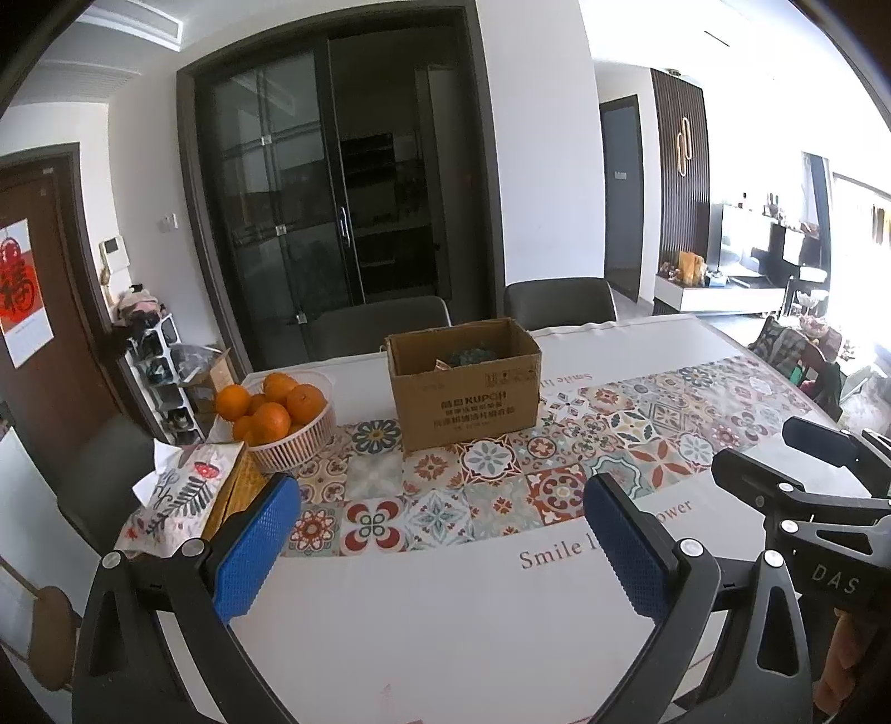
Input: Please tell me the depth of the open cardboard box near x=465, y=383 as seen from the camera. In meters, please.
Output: 0.512 meters
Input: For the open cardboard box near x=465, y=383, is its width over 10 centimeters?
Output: yes
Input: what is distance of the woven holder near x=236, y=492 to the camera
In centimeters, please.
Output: 40.6 centimeters
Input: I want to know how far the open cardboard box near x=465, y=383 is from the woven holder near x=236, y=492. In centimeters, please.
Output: 37.8 centimeters
